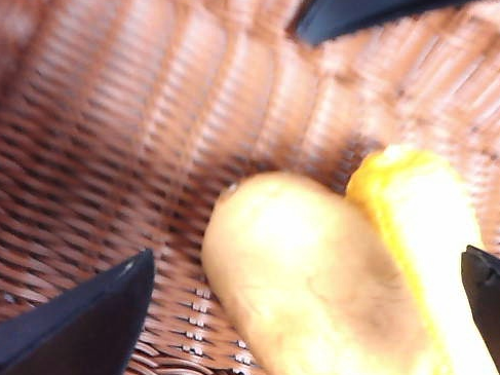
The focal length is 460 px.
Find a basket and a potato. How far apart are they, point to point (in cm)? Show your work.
Basket: at (145, 79), depth ≈ 18.7 cm
Potato: at (307, 283), depth ≈ 15.4 cm
Gap in the image plane ≈ 9.8 cm
Depth gap = 18.7 - 15.4 = 3.3 cm
Straight-line distance = sqrt(gap in the image plane^2 + depth gap^2) = sqrt(9.8^2 + 3.3^2) = 10.3 cm
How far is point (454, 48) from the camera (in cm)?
20.1
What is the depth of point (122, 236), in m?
0.175
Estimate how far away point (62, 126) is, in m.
0.175
